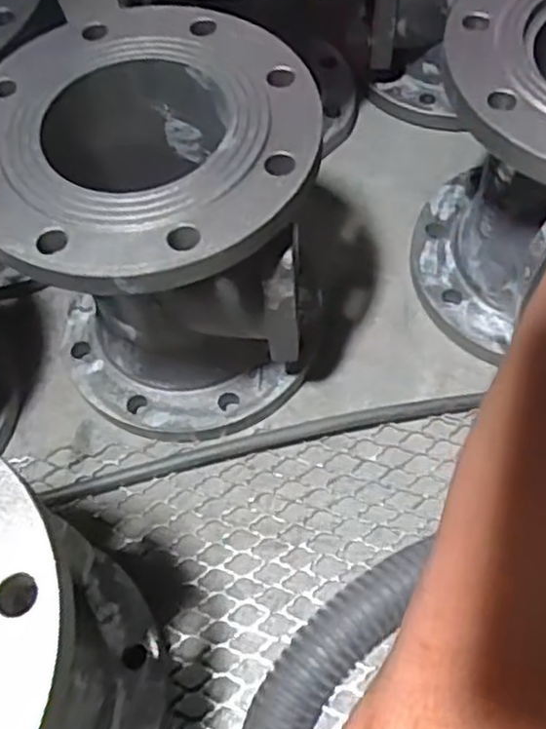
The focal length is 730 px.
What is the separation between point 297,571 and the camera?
1.886 ft

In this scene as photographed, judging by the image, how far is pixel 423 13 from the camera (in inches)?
28.67

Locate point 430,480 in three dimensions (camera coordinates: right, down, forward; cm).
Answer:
(13.2, 9.8, 60.8)

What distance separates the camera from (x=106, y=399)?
642 mm

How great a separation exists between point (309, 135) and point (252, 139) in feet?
0.122

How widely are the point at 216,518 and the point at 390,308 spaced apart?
0.866 feet

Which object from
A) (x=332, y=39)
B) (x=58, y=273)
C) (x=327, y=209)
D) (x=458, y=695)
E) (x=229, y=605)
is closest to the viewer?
(x=458, y=695)

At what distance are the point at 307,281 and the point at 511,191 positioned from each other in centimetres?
21.5

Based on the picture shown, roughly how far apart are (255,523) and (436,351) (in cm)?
23.1

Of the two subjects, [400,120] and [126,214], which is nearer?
[126,214]

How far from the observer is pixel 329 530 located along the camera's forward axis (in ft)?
1.936

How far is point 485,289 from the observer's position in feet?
2.145

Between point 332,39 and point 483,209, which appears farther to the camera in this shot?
point 332,39

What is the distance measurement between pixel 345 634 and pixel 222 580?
0.365 m

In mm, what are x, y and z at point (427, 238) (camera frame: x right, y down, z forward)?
(150, -123, 704)

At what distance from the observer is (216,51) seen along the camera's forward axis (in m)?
0.513

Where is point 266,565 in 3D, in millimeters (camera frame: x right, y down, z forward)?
(-5, 161, 578)

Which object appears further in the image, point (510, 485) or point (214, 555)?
point (214, 555)

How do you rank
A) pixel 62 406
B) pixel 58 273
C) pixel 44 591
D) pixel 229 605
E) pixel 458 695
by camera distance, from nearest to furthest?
pixel 458 695 → pixel 44 591 → pixel 58 273 → pixel 229 605 → pixel 62 406

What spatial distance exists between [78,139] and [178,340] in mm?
169

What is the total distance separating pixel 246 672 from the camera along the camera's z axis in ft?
1.782

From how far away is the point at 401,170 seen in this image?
794mm

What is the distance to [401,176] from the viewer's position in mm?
789
